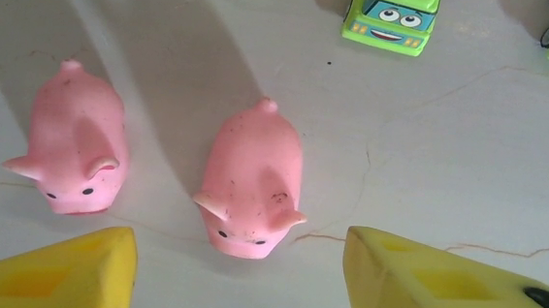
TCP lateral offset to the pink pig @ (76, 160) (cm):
left: 4.9
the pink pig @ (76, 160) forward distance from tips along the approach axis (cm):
2.5
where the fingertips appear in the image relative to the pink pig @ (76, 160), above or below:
below
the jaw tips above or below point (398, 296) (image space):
above
